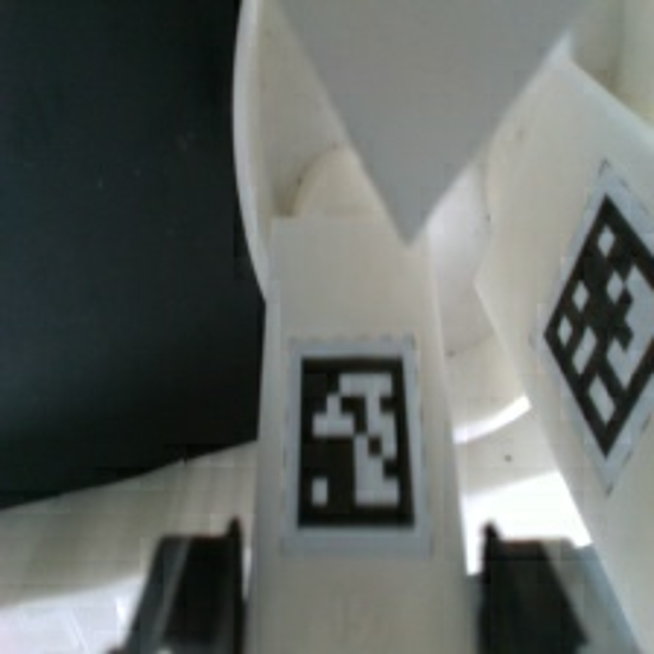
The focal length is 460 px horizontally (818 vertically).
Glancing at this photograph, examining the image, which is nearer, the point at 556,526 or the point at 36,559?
the point at 556,526

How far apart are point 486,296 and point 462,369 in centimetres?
3.0

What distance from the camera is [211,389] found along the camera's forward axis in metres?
0.165

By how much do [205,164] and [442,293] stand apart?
0.076 metres

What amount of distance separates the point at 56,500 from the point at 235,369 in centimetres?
7.8

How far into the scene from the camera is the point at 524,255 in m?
0.108

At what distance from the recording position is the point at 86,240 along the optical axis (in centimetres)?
14.8

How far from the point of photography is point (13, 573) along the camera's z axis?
0.529 feet

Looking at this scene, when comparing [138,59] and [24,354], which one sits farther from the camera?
[24,354]

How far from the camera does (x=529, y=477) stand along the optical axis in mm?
137

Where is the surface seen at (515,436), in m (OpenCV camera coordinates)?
(0.056, 0.020, 0.141)

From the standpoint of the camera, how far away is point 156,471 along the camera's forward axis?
17.4 centimetres

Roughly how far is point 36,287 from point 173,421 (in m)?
0.051

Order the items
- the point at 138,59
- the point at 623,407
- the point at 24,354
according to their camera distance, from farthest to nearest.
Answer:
the point at 24,354, the point at 138,59, the point at 623,407

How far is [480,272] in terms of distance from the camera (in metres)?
0.121

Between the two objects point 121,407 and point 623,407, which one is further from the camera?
point 121,407

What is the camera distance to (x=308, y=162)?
0.429ft

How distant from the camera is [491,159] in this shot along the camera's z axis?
5.13 inches

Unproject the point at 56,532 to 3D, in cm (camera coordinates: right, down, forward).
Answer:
(-10.0, 4.3, 16.8)

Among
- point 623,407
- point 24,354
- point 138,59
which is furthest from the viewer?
point 24,354

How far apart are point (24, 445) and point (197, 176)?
0.094 meters

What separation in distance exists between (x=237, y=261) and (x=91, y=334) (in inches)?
2.11

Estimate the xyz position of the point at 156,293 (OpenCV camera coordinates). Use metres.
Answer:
(-0.058, -0.005, 0.154)
